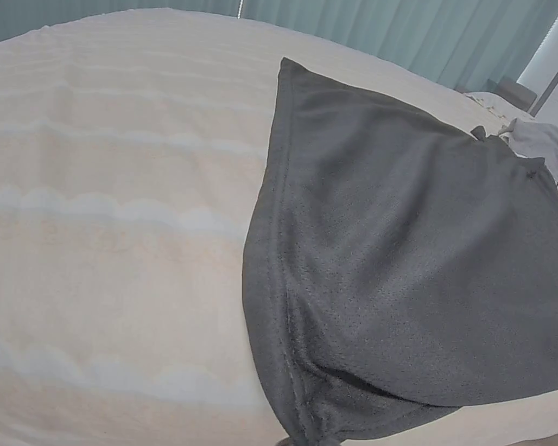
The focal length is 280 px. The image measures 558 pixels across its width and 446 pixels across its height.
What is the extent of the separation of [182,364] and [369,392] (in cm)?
7.2

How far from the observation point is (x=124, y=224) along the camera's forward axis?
12.2cm

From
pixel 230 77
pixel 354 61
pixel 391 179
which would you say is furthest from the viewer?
pixel 354 61

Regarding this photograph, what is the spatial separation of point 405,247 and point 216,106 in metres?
0.20

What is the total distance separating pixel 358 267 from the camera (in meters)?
0.12

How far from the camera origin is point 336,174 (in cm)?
18.2

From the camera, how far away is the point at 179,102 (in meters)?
0.24

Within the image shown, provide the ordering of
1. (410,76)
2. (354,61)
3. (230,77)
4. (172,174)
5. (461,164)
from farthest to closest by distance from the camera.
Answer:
(410,76), (354,61), (230,77), (461,164), (172,174)

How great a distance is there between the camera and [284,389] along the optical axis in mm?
85

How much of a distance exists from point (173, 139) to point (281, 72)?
22.3cm

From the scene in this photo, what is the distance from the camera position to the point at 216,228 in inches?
5.21

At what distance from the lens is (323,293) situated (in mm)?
110

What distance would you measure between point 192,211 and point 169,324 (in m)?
0.06

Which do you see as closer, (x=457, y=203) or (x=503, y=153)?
(x=457, y=203)

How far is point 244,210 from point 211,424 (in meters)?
0.10

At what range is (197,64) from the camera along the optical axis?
342mm

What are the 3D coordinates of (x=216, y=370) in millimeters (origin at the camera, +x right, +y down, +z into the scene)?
(-24, 52, 92)

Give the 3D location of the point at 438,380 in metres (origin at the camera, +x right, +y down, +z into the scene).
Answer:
(0.067, 0.063, 0.093)

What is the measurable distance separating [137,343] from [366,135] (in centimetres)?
24.0

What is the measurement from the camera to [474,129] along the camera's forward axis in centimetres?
51.0

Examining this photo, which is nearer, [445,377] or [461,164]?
[445,377]

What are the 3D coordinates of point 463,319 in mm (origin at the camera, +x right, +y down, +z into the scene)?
(92, 44, 117)

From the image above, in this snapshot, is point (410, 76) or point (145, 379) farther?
point (410, 76)
